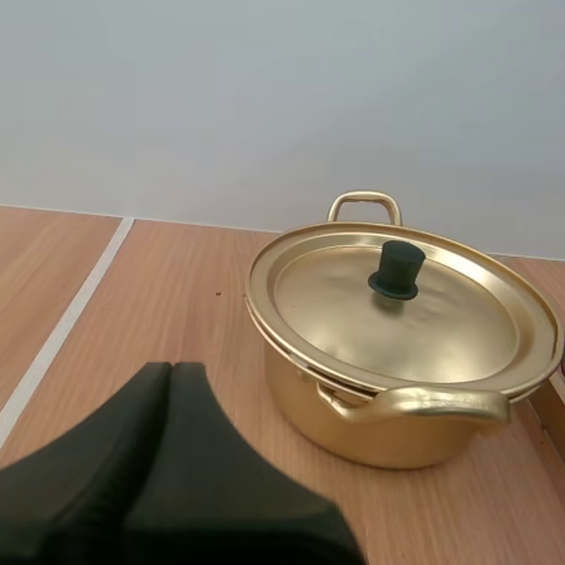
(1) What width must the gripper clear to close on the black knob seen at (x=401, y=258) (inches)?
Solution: Approximately 0.8 inches
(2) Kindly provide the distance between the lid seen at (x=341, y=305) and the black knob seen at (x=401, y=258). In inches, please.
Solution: Approximately 1.6 inches
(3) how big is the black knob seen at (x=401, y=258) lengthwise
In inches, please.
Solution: Approximately 1.2 inches
